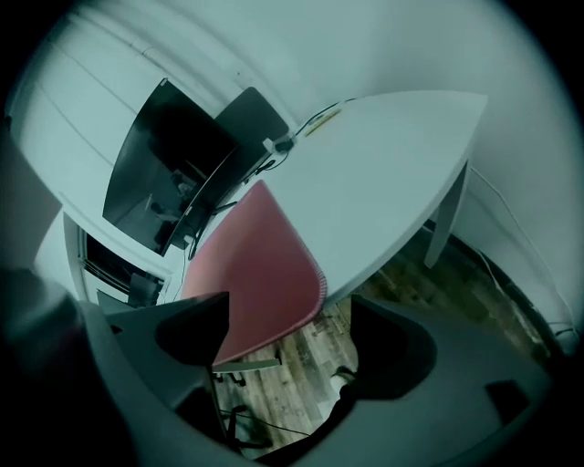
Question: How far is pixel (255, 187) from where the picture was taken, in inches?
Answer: 15.6 inches

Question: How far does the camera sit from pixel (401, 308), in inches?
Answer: 1.9 inches

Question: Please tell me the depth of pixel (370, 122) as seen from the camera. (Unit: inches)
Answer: 8.1 inches

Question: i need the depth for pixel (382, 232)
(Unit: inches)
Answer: 4.1 inches

